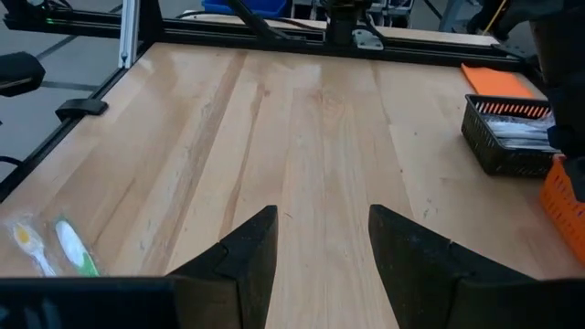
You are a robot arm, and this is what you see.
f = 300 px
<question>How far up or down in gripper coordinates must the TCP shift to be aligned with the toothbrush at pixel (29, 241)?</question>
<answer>10.2 cm down.</answer>
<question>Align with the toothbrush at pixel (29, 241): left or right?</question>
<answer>left</answer>
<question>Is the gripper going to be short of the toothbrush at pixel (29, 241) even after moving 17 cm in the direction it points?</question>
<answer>No.</answer>
